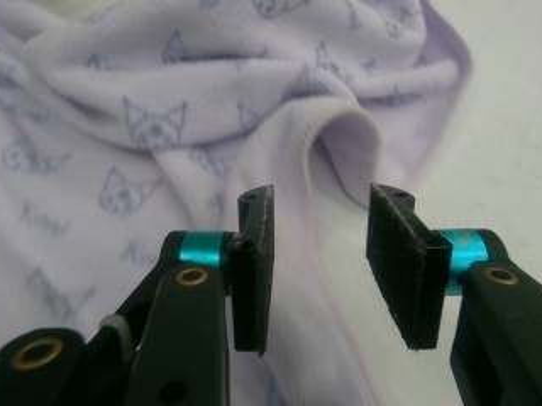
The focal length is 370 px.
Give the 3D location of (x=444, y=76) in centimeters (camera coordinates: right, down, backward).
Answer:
(11.4, -8.3, -23.7)

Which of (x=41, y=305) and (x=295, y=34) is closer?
(x=41, y=305)

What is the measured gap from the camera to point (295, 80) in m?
0.180

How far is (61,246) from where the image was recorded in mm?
168

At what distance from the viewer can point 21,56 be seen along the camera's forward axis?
0.198 meters

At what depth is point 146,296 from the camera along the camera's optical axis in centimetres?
7.1

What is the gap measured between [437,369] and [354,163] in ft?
0.321

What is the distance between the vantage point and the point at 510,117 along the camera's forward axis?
0.725ft

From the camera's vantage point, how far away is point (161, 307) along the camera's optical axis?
62mm

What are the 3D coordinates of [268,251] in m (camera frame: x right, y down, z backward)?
(0.000, 0.011, -0.085)

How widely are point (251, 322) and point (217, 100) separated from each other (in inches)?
5.07

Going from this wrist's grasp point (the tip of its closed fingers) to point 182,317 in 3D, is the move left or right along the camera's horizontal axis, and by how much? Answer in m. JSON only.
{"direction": "left", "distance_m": 0.027}

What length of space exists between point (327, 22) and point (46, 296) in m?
0.190

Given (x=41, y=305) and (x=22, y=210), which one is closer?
(x=41, y=305)

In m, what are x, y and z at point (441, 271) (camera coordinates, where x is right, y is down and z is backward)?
(0.035, 0.014, -0.073)

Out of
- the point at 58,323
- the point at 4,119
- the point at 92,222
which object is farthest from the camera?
the point at 4,119

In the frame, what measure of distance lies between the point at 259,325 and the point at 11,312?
0.422 feet

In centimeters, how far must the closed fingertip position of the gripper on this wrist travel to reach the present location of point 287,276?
3.3

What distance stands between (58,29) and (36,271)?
0.126 m

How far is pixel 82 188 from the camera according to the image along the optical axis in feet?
0.593

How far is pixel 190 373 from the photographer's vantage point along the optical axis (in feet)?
0.163

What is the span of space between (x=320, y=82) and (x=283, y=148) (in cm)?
4.5

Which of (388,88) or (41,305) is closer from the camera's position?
(41,305)

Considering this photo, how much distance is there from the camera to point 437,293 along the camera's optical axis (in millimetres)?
75

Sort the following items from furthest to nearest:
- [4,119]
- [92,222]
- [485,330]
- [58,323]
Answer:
1. [4,119]
2. [92,222]
3. [58,323]
4. [485,330]

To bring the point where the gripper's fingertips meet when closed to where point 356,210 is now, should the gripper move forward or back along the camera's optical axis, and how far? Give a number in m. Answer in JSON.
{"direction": "forward", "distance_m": 0.070}

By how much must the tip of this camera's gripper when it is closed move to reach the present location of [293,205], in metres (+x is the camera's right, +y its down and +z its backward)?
(-0.003, -0.005, -0.050)
